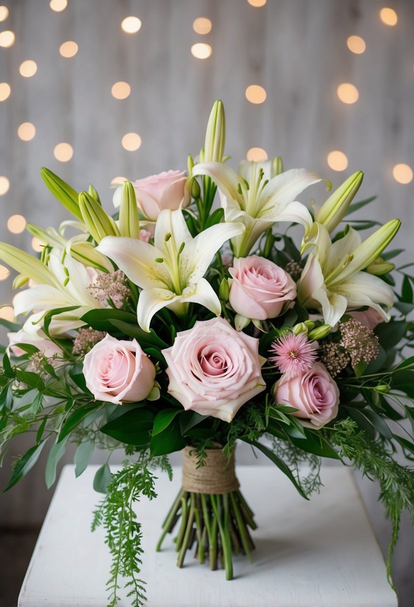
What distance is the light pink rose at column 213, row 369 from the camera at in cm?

82.7

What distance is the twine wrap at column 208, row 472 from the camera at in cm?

97.4

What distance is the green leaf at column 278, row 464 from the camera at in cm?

88.8

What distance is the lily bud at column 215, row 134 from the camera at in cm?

91.9

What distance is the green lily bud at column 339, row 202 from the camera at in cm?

89.9

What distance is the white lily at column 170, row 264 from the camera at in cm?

87.6

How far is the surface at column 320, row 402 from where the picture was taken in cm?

85.6

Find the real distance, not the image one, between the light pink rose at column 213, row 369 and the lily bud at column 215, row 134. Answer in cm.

25.4

